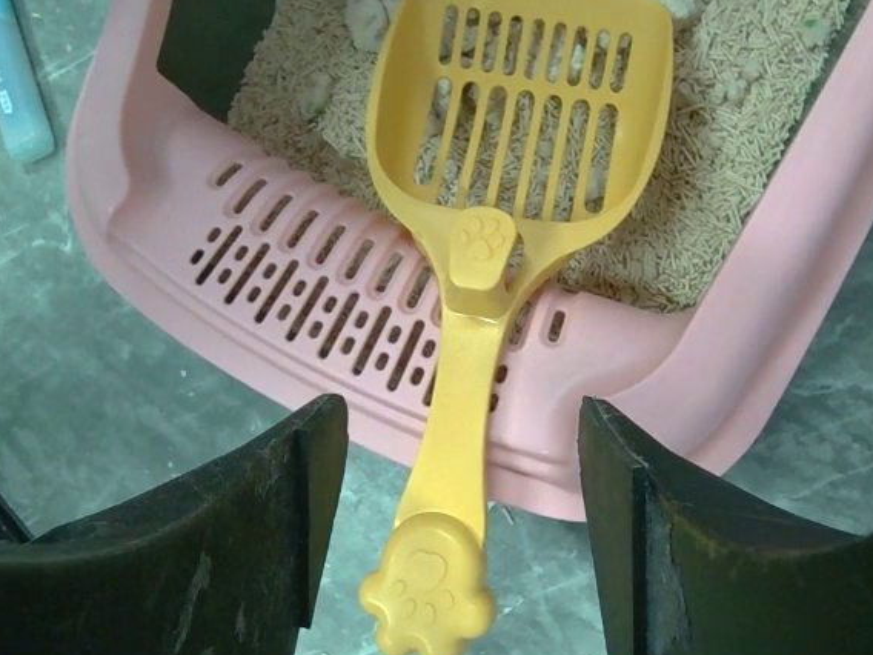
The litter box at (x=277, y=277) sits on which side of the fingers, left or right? left
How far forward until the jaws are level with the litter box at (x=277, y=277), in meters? ~0.08 m
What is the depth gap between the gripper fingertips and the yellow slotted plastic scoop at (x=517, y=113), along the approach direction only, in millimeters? ~154 mm
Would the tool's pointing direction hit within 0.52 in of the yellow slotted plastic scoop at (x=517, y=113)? no
